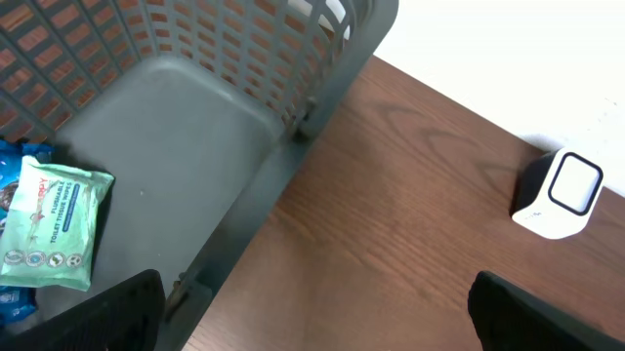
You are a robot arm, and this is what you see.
The vertical direction in the picture that takes the blue packet at (10, 171) to the green wipes packet at (54, 229) is down.
The green wipes packet at (54, 229) is the target; the vertical direction the basket at (176, 116) needs to travel in the image is down.
To place the blue packet at (10, 171) at the basket at (176, 116), the robot would have to move it horizontally to the right in the image.
The sideways direction that takes the gripper away from the green wipes packet at (54, 229) is right.
